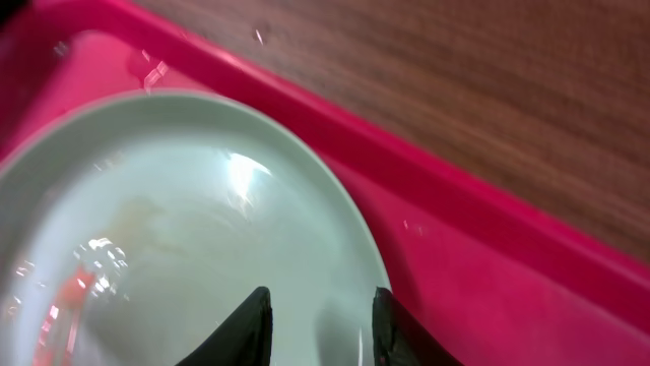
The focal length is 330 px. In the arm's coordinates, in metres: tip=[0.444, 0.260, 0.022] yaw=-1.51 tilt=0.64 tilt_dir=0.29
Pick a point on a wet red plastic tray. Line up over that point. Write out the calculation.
Wet red plastic tray: at (526, 296)
Where the gripper would land: (332, 292)
Error right in the picture ≈ 0.064 m
Error up in the picture ≈ 0.001 m
Picture right, in the arm's axes = (cos(yaw), sin(yaw)) = (cos(-1.51), sin(-1.51)) = (0.061, -0.998)
Picture up, in the arm's axes = (-sin(yaw), cos(yaw)) = (0.998, 0.061)
Move = error right * picture right + error up * picture up = 0.064 * (0.061, -0.998) + 0.001 * (0.998, 0.061) = (0.005, -0.064) m
Target = tip + move = (0.444, 0.260) + (0.005, -0.064) = (0.449, 0.196) m
Length of the move = sqrt(0.005^2 + (-0.064)^2) = 0.064 m
Lined up before moving (within 0.02 m)? 0.064 >= 0.02, so no
